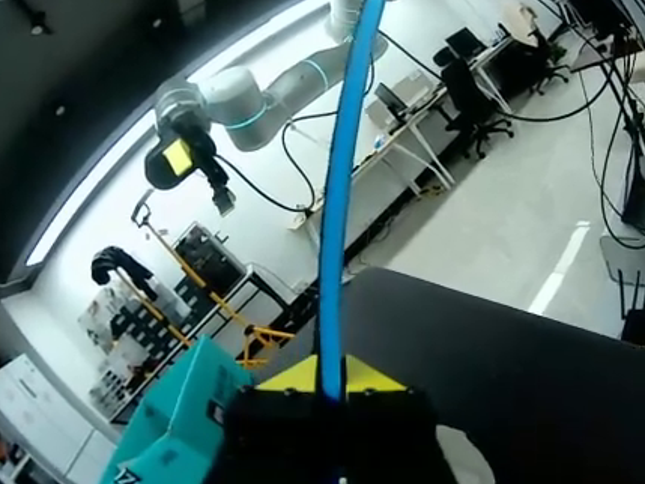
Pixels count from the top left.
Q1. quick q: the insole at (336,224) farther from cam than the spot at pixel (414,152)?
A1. No

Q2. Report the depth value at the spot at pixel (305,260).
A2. Roughly 3.27 m.

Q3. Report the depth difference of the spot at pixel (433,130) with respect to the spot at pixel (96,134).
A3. Depth difference is 0.93 m.

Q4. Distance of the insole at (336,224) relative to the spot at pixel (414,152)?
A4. The distance is about 3.47 m.

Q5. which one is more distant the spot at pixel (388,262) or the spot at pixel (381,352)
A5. The more distant is the spot at pixel (388,262).

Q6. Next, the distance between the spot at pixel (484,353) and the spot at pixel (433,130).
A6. They're about 3.61 m apart.

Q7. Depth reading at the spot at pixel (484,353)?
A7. 0.29 m or so.

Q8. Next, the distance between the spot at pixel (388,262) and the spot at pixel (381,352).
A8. That's roughly 2.29 m.

